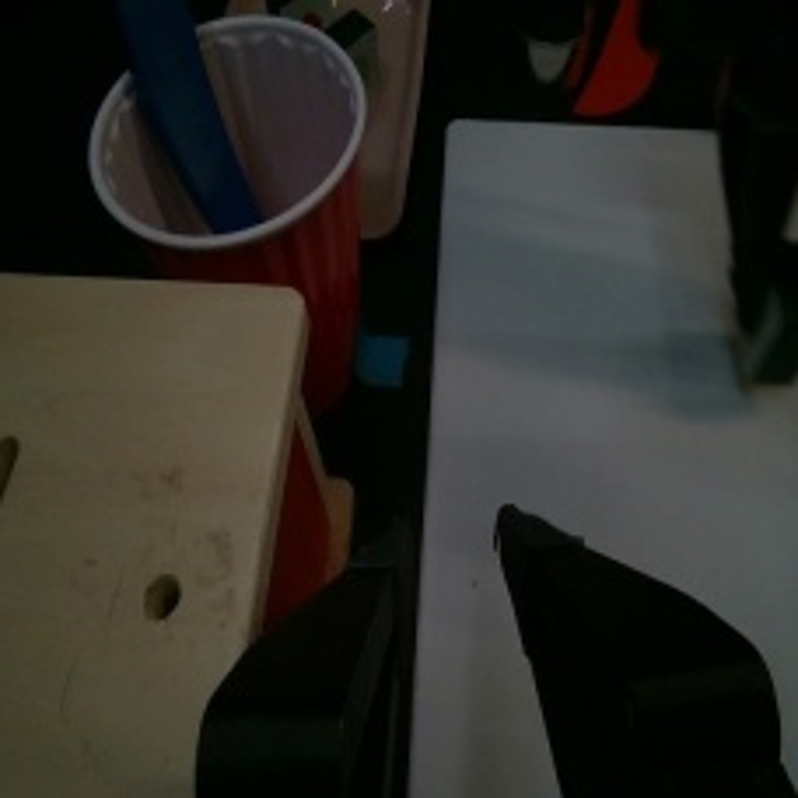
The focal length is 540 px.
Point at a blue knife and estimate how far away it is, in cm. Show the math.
Pixel: (183, 99)
Opposite edges: (147, 126), (216, 103)
Size in pixels = √((216 - 147)² + (126 - 103)²) = 73 px
Real size ≈ 2.5 cm
Depth = focal length · real size / size in pixels = 540 · 2.5 / 73 = 18.5 cm
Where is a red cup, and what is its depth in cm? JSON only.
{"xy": [246, 141], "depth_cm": 22.7}
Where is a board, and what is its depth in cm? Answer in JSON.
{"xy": [593, 351], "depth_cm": 26.2}
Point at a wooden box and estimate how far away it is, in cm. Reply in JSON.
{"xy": [120, 456], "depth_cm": 13.5}
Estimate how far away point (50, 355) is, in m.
0.15
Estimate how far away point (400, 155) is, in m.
0.30
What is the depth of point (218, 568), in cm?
12.4
